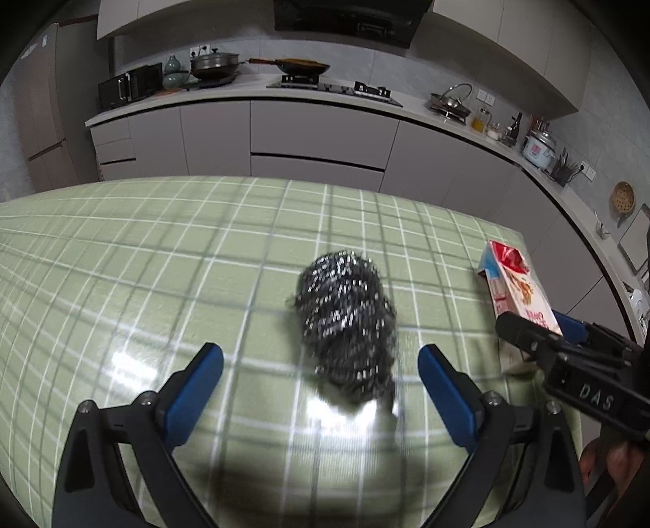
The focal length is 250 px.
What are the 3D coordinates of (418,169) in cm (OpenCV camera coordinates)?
(58.5, -62.3, 125.8)

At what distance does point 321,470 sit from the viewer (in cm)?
10.0

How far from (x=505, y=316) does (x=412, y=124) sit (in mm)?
1299

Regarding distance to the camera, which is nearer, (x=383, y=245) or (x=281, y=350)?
(x=281, y=350)

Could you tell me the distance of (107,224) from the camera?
19.2cm

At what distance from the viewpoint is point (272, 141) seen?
1204mm

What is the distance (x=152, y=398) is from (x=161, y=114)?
1.638 m

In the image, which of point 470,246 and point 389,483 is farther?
point 470,246

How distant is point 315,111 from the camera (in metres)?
1.059

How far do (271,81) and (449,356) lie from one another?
1692 mm

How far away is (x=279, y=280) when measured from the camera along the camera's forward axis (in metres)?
0.174

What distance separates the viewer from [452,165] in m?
1.190

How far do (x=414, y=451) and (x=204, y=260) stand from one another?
194mm

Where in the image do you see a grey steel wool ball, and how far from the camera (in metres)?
(345, 325), 0.114 metres

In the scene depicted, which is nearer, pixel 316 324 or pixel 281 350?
pixel 316 324

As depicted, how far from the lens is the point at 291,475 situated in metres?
0.096

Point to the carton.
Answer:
(519,293)

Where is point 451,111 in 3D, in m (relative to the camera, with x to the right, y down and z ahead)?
(0.872, -1.078, 1.169)

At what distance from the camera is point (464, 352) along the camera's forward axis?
0.151m

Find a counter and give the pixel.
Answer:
(261, 89)
